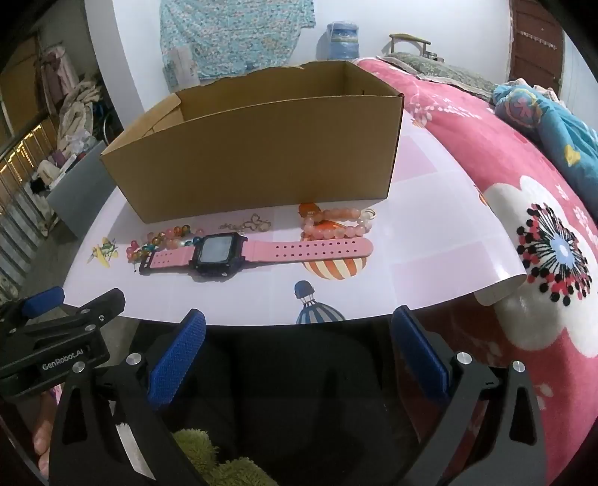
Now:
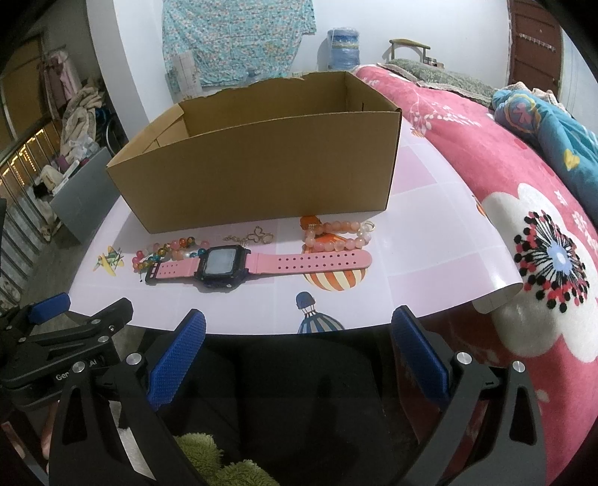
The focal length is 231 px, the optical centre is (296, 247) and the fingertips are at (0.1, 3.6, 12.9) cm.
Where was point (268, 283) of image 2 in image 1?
[266, 271]
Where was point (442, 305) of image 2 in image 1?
[444, 297]
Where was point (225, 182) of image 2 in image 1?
[221, 167]
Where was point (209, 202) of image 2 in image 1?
[205, 188]
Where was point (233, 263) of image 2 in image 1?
[229, 250]
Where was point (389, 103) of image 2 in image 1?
[391, 89]
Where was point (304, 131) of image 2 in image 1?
[302, 113]
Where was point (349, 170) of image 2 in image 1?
[349, 155]
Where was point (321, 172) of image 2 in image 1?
[320, 157]
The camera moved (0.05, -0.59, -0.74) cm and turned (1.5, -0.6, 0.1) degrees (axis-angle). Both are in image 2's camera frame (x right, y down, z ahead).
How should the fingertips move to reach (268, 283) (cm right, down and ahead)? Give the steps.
Same point in image 1: (266, 271)
Lens distortion: small
Corrected for the turn = (266, 271) rotated by (-1.5, 0.6, -0.1) degrees = (268, 277)
Shift in y = 277 − 283 = -6 px, too small to triangulate
Depth ≈ 20.1 cm
Right of the camera = (x − centre x) × depth ÷ focal length = (268 − 296) × 20.1 ÷ 231 = -2.4 cm
Down from the camera = (y − centre y) × depth ÷ focal length = (283 − 247) × 20.1 ÷ 231 = 3.1 cm
From the fingertips = (right, down, depth) − fingertips = (-2.4, 3.1, 20.1) − (0.1, 3.6, 12.9) = (-2.5, -0.5, 7.2) cm
If I closed now, would that point be between the fingertips? no
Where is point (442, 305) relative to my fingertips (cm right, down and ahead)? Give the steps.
Same point in image 1: (444, 297)
Lens distortion: too large to triangulate
Depth ≈ 15.9 cm
Right of the camera ≈ 12.2 cm
Down from the camera ≈ 4.8 cm
From the fingertips = (right, down, depth) − fingertips = (12.2, 4.8, 15.9) − (0.1, 3.6, 12.9) = (12.1, 1.2, 3.0) cm
If I closed now, would that point be between the fingertips? no
